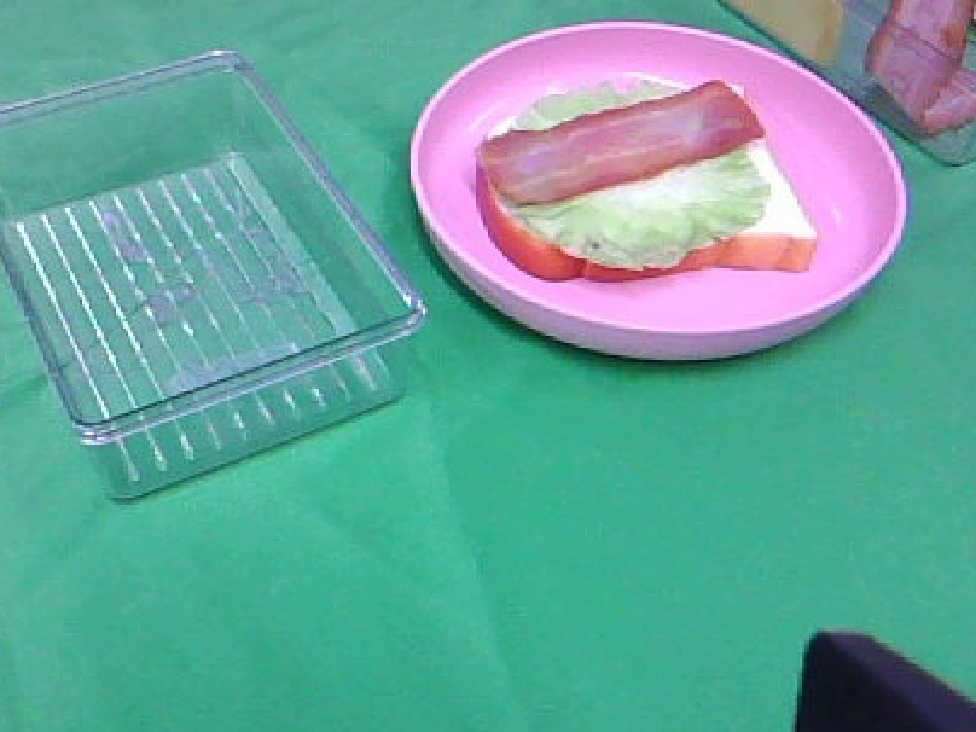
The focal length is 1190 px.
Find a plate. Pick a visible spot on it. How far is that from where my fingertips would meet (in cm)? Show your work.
Where the fingertips would meet: pixel (385, 724), depth ≈ 12.1 cm
Plate: pixel (716, 312), depth ≈ 49.7 cm
Ahead = object depth − fingertip depth = 49.7 − 12.1 = 37.6 cm
Right of the fingertips ≈ 13.7 cm
Down from the fingertips ≈ -7.3 cm
Distance = √(ahead² + right² + down²) = √(37.6² + 13.7² + (-7.3)²) = 40.7 cm
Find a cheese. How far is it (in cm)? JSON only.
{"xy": [796, 3], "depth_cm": 60.8}
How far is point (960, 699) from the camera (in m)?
0.103
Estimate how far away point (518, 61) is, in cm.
57.2
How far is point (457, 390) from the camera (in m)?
0.475
